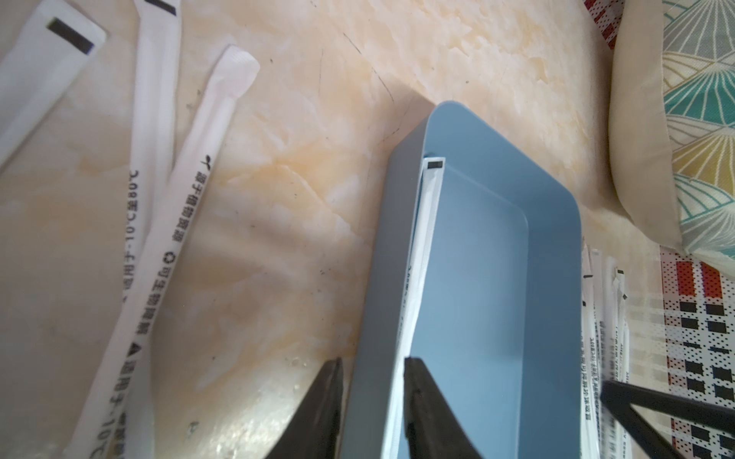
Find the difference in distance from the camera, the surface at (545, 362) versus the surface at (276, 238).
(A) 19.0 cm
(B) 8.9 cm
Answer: B
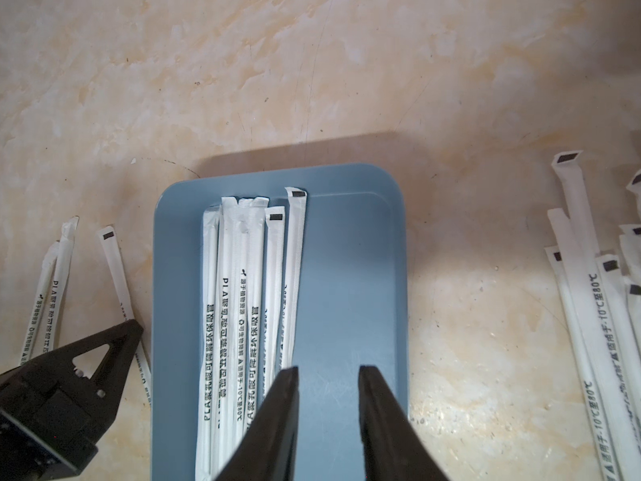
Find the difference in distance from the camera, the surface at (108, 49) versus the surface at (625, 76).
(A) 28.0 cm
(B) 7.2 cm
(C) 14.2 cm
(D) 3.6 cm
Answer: C
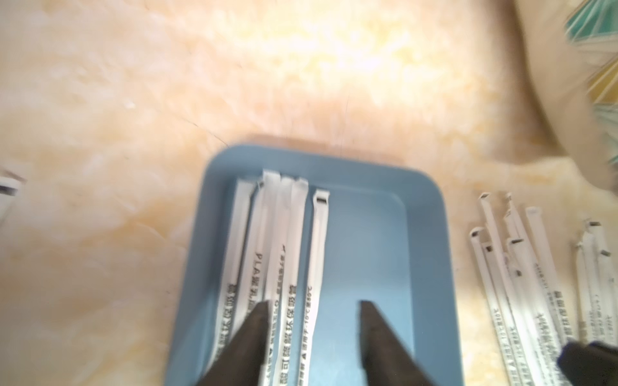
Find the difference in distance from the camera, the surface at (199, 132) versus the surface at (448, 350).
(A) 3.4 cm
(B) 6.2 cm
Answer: A
